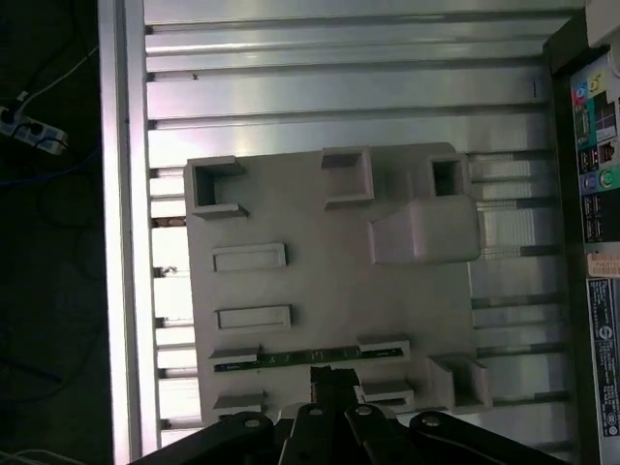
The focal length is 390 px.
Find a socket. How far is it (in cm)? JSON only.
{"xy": [26, 135], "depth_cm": 110.7}
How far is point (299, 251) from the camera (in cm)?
29.9
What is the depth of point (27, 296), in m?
1.115
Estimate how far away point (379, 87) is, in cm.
31.4
